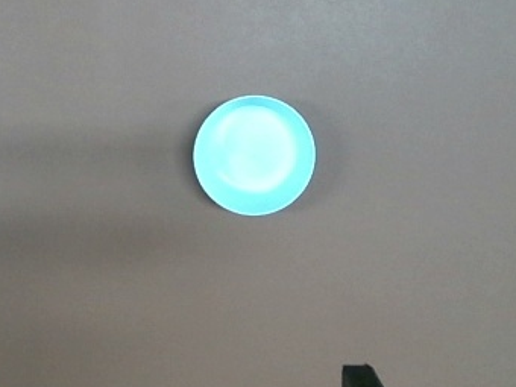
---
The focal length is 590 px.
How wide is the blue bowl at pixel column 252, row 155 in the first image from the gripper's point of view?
12.6cm
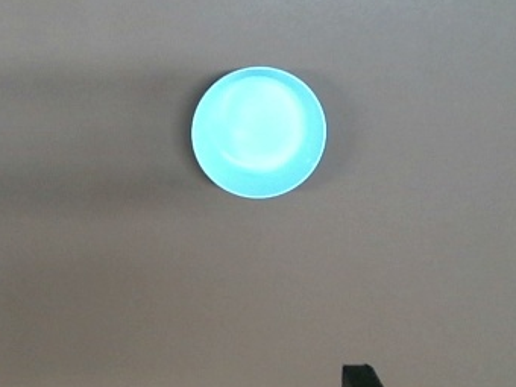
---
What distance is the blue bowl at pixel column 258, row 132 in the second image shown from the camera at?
56.6cm
